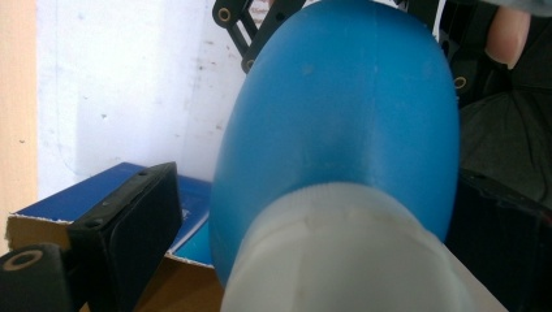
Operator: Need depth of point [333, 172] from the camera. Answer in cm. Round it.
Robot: 6 centimetres.
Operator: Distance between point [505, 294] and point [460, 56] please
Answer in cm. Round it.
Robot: 8 centimetres.
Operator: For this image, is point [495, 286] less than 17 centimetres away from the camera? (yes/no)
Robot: Yes.
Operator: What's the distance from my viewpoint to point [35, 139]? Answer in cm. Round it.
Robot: 41 centimetres.
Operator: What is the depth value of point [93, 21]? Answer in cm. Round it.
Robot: 34 centimetres.
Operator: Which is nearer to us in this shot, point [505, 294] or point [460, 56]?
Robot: Point [505, 294].
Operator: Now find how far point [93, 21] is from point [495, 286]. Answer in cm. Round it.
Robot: 44 centimetres.
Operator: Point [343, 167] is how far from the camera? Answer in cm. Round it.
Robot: 6 centimetres.
